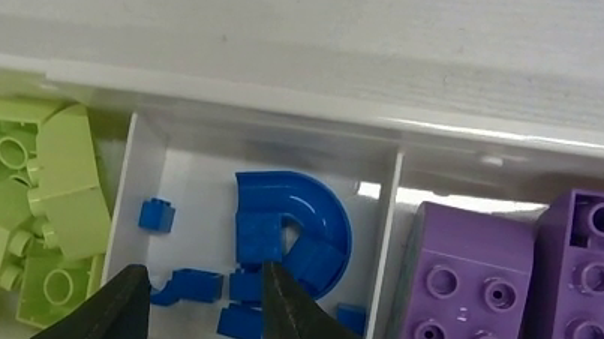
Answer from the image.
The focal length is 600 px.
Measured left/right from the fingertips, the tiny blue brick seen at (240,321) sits 0.011m right.
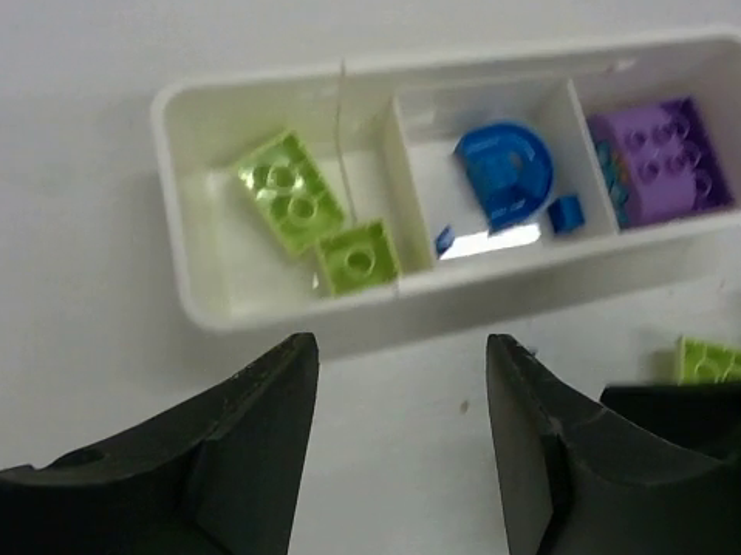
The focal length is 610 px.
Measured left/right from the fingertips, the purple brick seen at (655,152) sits 0.111m right.
